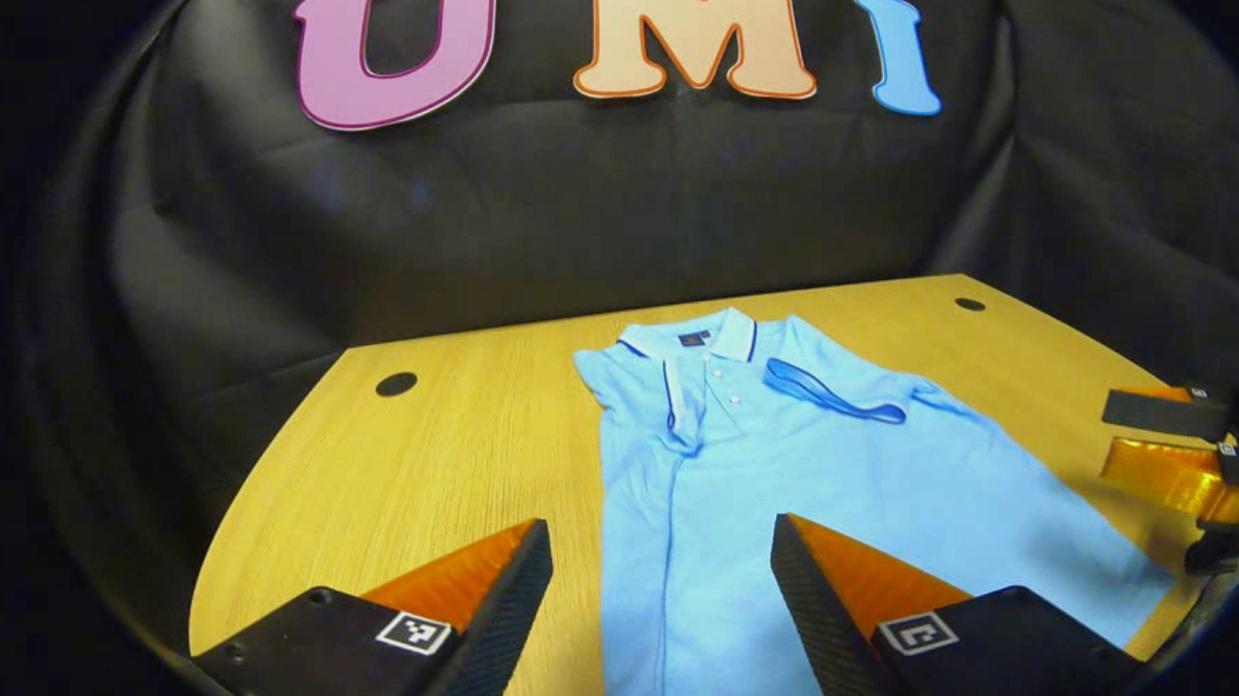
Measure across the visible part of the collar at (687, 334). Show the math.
True size ≈ 16.1 cm
Edges: (623, 334), (756, 334)
Apparent size = 756 − 623 = 133 px
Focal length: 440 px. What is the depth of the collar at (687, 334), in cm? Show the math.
Distance = focal length × true size ÷ apparent size = 440 × 16.1 ÷ 133 = 53.3 cm
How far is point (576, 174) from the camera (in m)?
0.502
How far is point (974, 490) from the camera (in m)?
0.258
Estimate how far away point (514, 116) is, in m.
0.442
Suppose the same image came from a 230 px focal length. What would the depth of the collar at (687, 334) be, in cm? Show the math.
Distance = focal length × true size ÷ apparent size = 230 × 16.1 ÷ 133 = 27.8 cm
